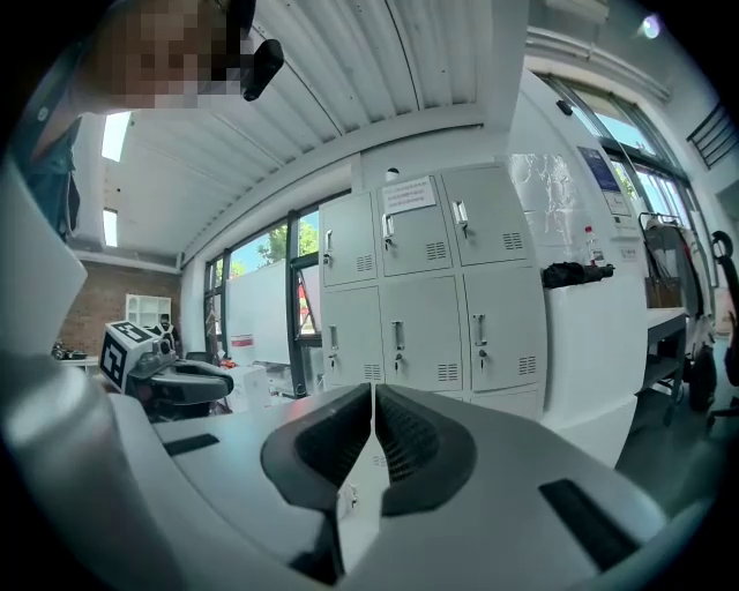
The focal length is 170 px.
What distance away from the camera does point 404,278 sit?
0.671m

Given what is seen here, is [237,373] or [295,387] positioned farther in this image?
[295,387]

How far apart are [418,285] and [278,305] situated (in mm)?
1823

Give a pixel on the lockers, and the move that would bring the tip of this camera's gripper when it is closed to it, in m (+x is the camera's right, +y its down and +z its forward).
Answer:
(427, 313), offset (0.216, 0.008, 0.521)

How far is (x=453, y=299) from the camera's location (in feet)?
1.966

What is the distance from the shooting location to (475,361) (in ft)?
1.811

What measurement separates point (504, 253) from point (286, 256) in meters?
1.979

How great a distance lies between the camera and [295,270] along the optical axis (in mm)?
1844

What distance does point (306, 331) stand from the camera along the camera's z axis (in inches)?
70.07

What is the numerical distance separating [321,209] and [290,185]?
126.9 cm

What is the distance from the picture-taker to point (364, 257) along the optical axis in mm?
742

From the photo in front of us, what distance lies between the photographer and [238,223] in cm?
198.2

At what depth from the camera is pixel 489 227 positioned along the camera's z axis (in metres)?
0.566

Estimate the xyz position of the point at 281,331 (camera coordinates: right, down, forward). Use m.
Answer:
(-1.065, 0.409, 1.890)

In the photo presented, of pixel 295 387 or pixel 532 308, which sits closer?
pixel 532 308

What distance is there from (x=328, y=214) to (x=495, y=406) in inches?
44.76

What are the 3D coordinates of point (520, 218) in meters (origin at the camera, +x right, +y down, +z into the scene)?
(0.578, -0.306, 0.521)

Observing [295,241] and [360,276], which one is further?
[295,241]
